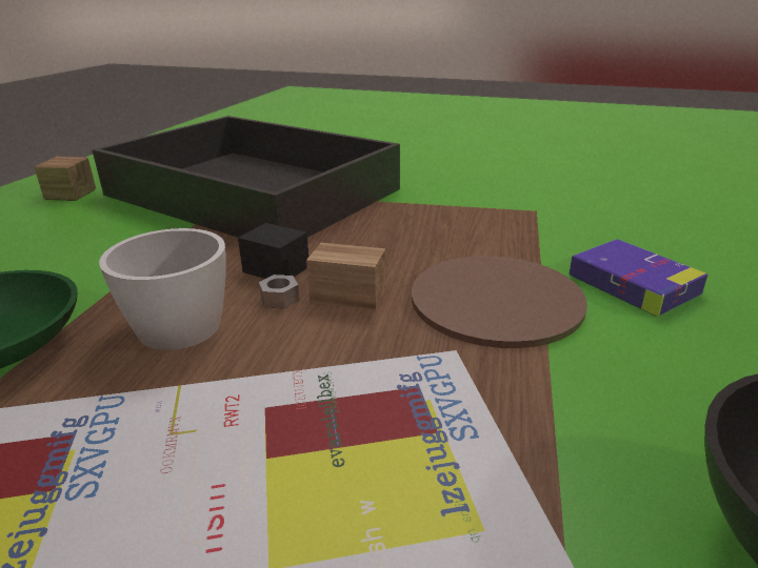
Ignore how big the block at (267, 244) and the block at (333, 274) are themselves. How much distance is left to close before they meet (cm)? 2.0
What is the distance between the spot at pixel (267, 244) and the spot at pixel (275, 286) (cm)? 2.6
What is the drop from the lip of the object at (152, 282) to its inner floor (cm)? 3.9
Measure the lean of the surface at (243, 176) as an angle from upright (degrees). 90
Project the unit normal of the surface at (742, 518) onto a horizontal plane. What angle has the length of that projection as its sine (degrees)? 77
